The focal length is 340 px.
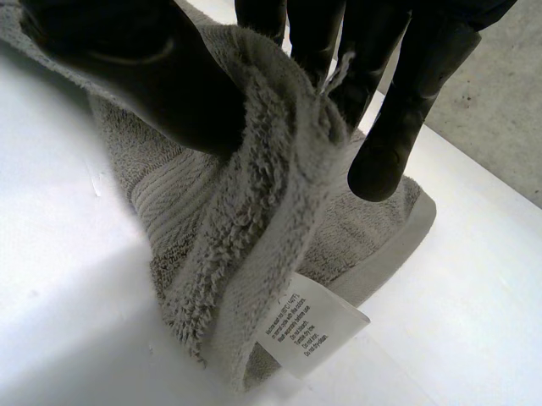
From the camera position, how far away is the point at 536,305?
29.6 cm

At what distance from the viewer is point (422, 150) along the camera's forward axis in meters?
0.513

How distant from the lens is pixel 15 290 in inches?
5.31

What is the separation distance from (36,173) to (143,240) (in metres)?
0.067

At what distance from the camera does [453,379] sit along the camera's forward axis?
19.9cm

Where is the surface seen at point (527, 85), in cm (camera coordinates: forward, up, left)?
(53.2, 18.5, -41.7)

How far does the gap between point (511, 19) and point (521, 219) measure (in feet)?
1.049

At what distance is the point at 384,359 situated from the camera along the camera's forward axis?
189 mm

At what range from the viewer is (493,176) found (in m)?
0.573

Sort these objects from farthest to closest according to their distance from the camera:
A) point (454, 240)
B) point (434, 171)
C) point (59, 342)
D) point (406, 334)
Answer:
point (434, 171) > point (454, 240) > point (406, 334) > point (59, 342)

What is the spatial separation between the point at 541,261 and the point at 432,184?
0.143 metres

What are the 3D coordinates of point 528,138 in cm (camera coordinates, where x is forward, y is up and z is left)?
(54.9, 10.3, -43.4)

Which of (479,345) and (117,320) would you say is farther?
(479,345)

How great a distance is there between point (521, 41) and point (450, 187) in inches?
11.62

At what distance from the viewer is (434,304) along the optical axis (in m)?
0.238

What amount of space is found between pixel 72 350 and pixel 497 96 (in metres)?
0.676

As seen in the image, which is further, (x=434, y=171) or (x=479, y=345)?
(x=434, y=171)

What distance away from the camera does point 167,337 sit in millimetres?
145

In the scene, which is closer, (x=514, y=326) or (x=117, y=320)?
(x=117, y=320)

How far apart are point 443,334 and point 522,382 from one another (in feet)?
0.198

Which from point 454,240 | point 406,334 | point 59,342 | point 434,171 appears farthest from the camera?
point 434,171

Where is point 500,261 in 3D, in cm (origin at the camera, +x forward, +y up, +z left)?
(32.8, -6.1, -23.0)

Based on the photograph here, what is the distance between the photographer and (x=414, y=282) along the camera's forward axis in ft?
0.806
